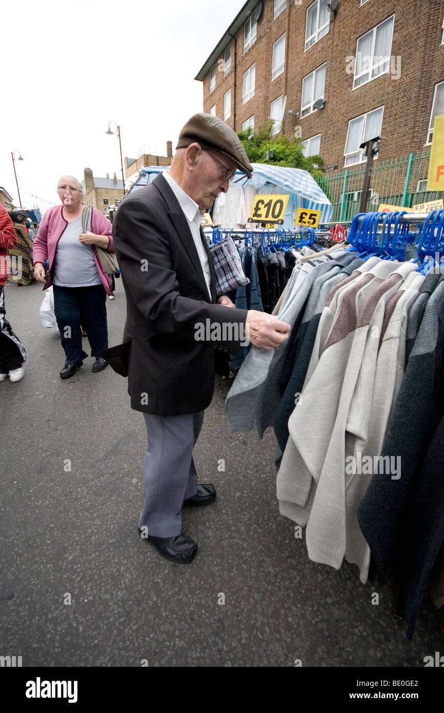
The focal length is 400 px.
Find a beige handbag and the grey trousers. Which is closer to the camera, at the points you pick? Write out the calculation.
Beige handbag: at (101, 252), depth ≈ 302.0 cm
Grey trousers: at (169, 472), depth ≈ 154.1 cm
Compare the depths: 154.1 < 302.0
Closer: grey trousers
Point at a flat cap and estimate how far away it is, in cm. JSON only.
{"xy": [215, 139], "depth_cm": 125.0}
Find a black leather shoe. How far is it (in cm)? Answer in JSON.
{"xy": [173, 548], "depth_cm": 165.2}
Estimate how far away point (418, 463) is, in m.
1.145
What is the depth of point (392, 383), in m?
1.129
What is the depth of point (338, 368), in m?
1.186
